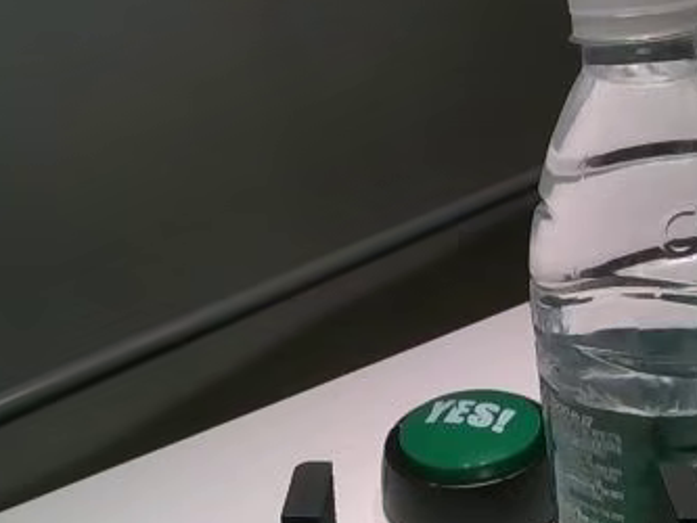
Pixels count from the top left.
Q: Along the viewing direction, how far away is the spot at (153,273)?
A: It's roughly 38.0 in from the lens.
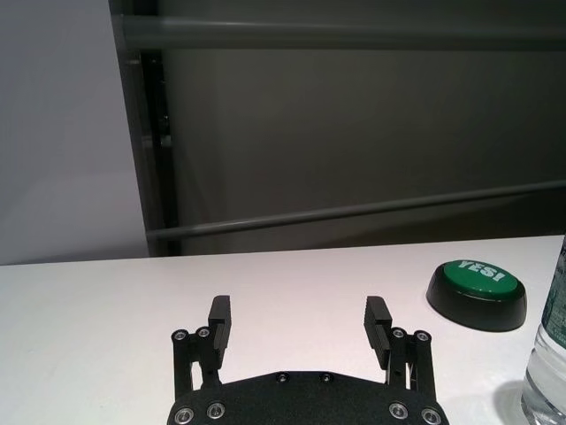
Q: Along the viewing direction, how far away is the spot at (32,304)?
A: It's roughly 14.8 in from the lens.
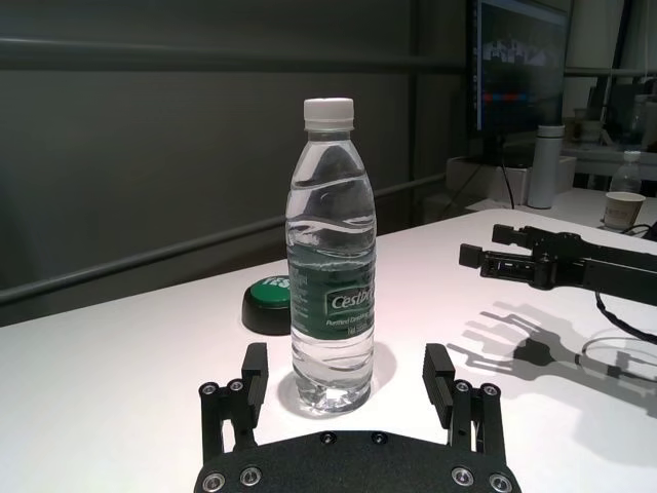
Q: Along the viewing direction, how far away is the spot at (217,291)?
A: It's roughly 20.5 in from the lens.
